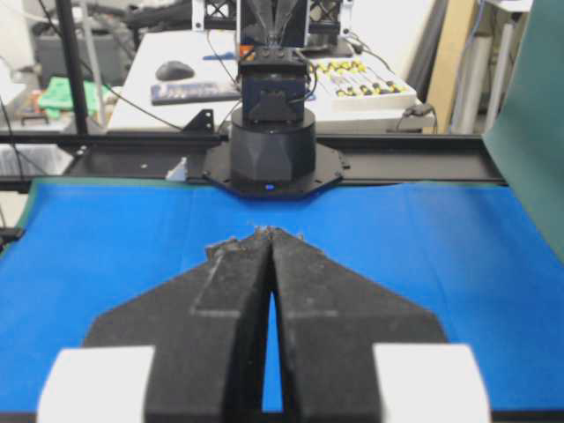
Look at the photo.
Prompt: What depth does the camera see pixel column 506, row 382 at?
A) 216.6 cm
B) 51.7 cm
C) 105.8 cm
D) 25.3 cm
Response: B)

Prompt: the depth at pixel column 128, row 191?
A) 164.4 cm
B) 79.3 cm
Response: B)

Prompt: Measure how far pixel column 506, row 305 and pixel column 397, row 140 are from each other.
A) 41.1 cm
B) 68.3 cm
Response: A)

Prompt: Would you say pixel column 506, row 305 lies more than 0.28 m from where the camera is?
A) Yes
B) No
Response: A)

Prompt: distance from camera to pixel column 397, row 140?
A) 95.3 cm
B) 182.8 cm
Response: A)

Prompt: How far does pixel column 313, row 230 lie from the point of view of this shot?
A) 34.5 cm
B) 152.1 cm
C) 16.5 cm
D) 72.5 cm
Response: D)

